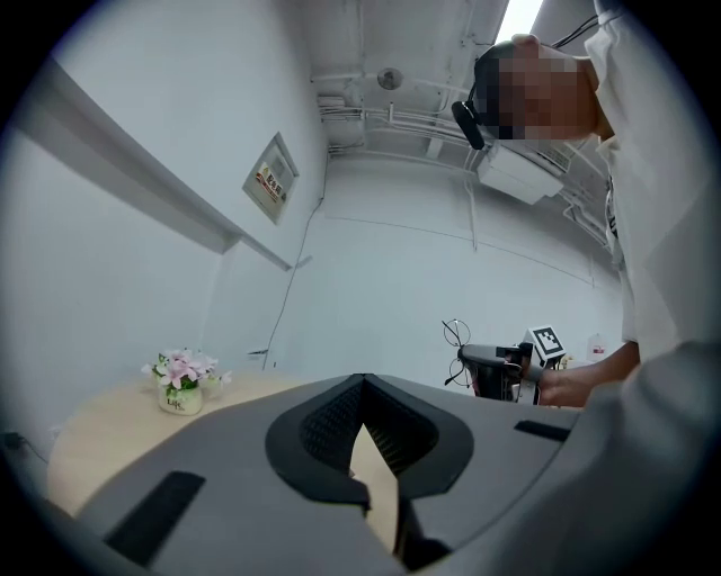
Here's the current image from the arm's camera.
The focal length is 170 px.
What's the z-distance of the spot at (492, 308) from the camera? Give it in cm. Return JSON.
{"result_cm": 146.7}
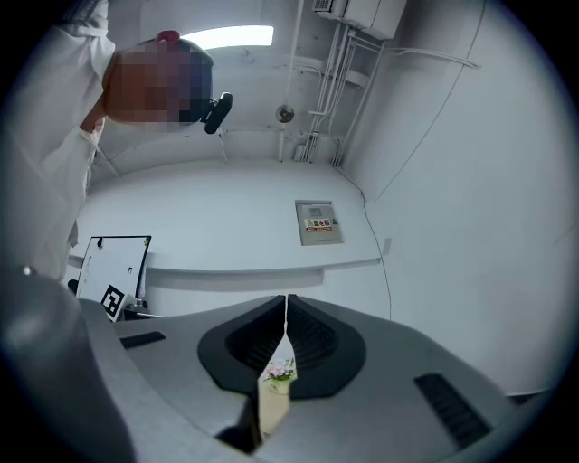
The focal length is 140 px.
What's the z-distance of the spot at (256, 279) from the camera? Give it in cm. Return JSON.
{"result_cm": 115.9}
